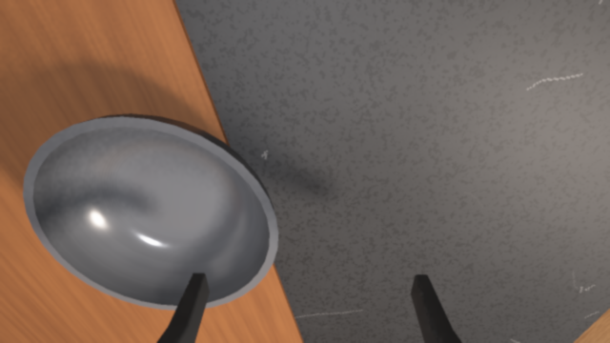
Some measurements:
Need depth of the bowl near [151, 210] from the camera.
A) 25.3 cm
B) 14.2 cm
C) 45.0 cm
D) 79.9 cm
B)
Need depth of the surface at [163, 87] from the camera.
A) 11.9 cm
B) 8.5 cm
A)
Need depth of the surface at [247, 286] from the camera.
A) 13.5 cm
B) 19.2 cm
A)
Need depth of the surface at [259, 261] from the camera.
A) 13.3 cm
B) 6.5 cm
A)
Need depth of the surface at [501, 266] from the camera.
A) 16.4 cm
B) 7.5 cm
A)
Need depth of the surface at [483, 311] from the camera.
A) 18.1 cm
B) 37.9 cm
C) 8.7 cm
A)
